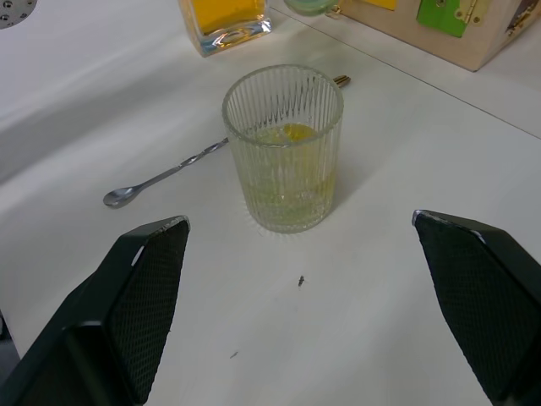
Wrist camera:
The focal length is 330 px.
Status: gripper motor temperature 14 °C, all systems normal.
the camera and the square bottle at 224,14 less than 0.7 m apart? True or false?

True.

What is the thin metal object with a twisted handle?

It is a long-handled spoon, like the kind used for stirring drinks.

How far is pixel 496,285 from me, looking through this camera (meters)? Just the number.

0.067

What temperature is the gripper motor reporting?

14 °C.

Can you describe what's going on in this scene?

A ribbed clear glass with some yellowish liquid stands on a white table, with a long metal spoon lying behind it. Farther back are part of a glass container with something amber in it and a wooden box with colourful panels. Two dark gripper fingers reach in from the left and right.

